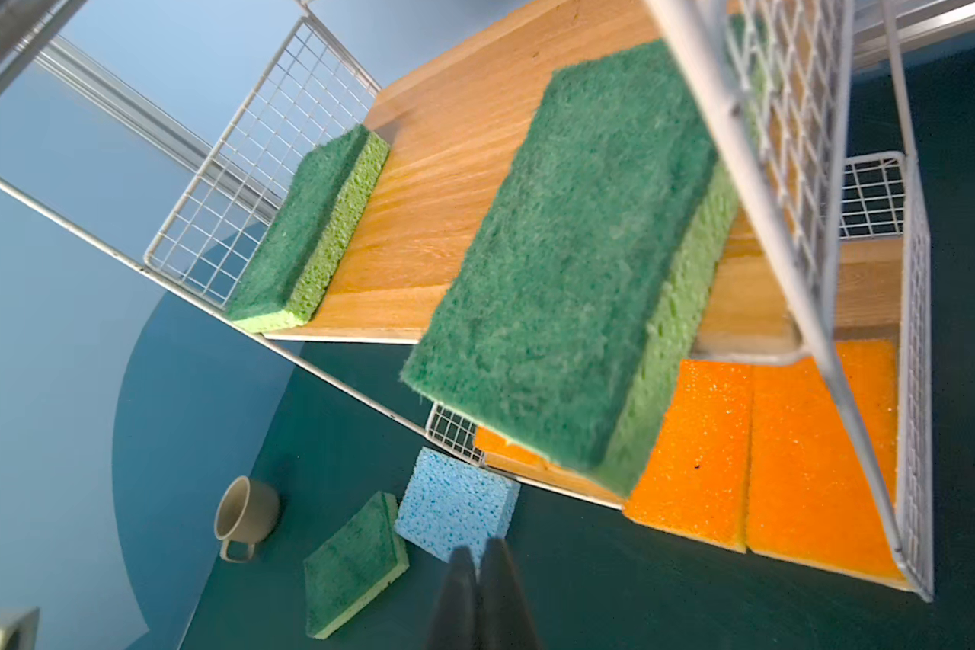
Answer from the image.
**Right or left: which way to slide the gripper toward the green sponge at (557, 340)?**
Right

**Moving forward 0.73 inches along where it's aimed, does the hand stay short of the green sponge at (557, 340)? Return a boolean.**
True

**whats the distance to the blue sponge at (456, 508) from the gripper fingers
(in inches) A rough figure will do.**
15 inches

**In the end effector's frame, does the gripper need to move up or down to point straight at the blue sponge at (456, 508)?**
Down

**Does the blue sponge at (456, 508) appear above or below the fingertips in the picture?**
Above

